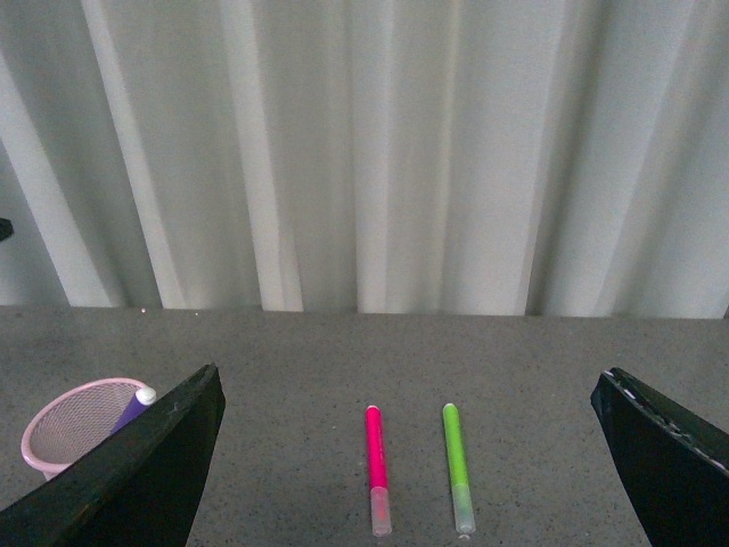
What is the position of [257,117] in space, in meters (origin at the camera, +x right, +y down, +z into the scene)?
(-0.122, -0.184, 0.514)

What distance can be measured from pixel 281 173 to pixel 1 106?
1.069 ft

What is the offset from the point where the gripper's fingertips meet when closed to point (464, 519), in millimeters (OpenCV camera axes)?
(74, 175, 271)

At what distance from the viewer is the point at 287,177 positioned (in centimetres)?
56.6

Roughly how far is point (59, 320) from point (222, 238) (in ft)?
0.847

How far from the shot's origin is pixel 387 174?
553mm

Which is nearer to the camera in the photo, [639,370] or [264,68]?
[264,68]

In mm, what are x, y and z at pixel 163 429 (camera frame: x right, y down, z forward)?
(-34, 26, 77)

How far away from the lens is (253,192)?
1.872ft

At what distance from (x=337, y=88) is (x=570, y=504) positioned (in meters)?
0.499

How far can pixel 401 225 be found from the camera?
23.52 inches

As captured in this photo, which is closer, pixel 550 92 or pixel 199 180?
pixel 550 92

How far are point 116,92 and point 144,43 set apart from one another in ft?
0.200

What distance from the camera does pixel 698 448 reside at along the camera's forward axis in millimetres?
72

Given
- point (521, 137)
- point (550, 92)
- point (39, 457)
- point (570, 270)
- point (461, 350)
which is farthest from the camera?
point (570, 270)

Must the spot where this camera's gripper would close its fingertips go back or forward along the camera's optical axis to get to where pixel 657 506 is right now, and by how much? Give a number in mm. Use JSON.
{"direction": "back", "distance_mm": 19}

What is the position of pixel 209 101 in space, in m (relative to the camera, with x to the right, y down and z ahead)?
(-0.193, -0.220, 0.558)

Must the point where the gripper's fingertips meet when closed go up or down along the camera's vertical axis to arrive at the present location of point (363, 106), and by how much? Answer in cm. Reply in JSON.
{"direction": "up", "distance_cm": 22.4}

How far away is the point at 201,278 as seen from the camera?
65.6 centimetres

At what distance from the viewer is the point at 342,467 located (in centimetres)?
42.5

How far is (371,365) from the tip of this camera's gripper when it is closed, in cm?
46.0

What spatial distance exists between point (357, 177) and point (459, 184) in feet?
0.432

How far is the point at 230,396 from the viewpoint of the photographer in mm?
510

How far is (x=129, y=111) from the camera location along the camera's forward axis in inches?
19.84

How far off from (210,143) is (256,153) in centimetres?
8.6

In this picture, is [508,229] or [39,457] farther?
[508,229]

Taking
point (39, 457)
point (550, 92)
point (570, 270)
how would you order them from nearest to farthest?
point (39, 457) < point (550, 92) < point (570, 270)
